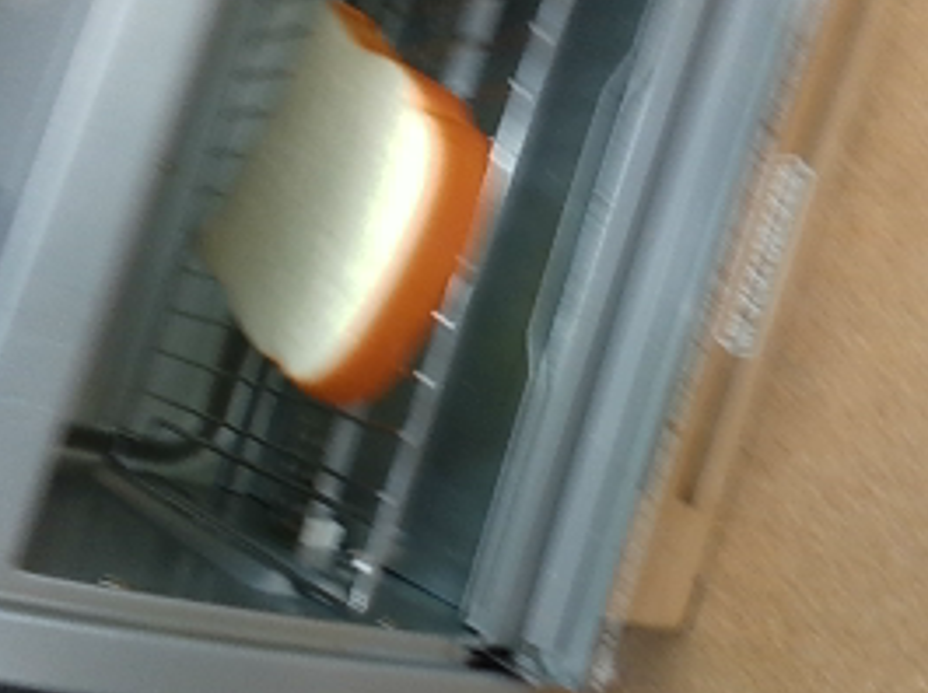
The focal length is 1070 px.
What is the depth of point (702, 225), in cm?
33.6
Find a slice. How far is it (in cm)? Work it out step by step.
Position in the image: (334, 243)
Endpoints: (275, 357), (426, 77)
Apparent size = sqrt((426 - 275)^2 + (357 - 77)^2) = 318 px
Real size ≈ 9.8 cm
Depth = focal length * real size / apparent size = 1070 * 9.8 / 318 = 33.0 cm
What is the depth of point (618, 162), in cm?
34.3
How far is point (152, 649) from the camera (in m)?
0.271
